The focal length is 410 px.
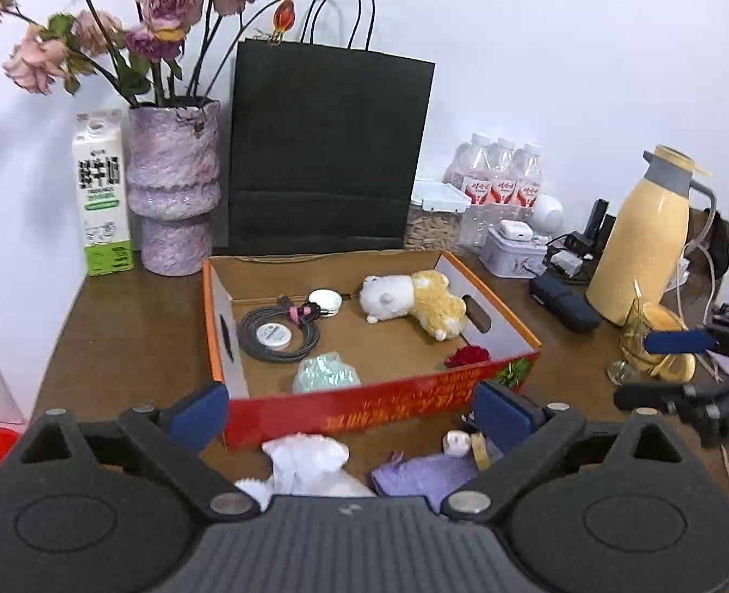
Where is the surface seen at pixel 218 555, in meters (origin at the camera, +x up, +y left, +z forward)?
(-0.037, 0.020, 0.046)

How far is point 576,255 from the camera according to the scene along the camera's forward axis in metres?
0.80

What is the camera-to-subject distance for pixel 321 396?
0.31 meters

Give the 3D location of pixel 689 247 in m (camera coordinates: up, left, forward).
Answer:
(0.076, -0.544, 0.513)

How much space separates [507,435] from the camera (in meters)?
0.11

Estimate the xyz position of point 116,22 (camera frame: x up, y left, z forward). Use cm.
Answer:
(32.5, 29.4, 33.3)

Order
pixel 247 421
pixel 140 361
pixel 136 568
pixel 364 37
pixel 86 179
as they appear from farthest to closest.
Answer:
pixel 364 37
pixel 86 179
pixel 140 361
pixel 247 421
pixel 136 568

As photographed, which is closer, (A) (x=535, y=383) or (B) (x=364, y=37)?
(A) (x=535, y=383)

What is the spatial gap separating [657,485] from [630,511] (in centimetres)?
1.1

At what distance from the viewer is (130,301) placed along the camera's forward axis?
462 mm

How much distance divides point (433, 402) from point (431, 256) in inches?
9.65

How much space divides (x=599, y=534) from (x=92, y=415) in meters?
0.40

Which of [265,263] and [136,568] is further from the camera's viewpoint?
[265,263]

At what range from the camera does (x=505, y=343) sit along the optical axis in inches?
17.52

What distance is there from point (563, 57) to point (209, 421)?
809 mm

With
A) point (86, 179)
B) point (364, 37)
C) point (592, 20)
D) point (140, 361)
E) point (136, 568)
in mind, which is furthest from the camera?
point (592, 20)

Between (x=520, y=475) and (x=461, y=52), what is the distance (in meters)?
0.67

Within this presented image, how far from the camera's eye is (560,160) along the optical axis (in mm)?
730

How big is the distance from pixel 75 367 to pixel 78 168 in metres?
0.25

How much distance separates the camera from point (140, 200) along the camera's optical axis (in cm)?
45.0

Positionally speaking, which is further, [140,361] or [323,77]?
[323,77]

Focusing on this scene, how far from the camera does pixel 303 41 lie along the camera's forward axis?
48.9 centimetres

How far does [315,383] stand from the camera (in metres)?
0.33
